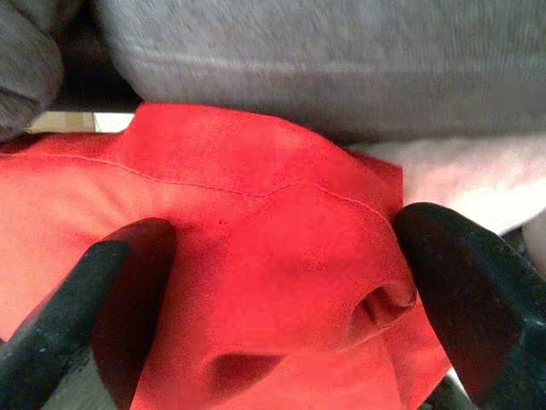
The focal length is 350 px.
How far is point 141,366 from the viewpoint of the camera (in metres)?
0.074

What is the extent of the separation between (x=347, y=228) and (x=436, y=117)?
78 millimetres

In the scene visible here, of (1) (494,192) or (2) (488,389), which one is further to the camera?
(1) (494,192)

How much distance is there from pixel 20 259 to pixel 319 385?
108 millimetres

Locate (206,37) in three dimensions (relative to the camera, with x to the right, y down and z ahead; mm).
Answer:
(-20, -51, 109)

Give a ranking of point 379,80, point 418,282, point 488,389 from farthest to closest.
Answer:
point 379,80, point 418,282, point 488,389

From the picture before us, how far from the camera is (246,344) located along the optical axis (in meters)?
0.070

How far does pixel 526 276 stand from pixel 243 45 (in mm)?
95

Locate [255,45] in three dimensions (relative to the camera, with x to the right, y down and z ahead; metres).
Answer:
(-0.005, -0.048, 0.107)

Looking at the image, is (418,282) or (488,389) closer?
(488,389)

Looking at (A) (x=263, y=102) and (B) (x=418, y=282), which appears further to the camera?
(A) (x=263, y=102)

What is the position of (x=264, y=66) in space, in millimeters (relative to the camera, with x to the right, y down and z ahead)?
(-2, -43, 112)

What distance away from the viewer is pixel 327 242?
0.080 m

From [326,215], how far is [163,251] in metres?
0.042

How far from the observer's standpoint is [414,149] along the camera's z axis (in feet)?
0.493

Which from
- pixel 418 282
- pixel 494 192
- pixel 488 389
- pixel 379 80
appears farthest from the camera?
pixel 494 192

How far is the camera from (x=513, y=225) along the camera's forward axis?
6.03 inches

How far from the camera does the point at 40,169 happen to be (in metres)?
0.115

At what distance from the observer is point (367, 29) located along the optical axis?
0.098m

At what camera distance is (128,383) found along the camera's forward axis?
0.069 metres

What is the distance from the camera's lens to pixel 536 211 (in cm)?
15.0
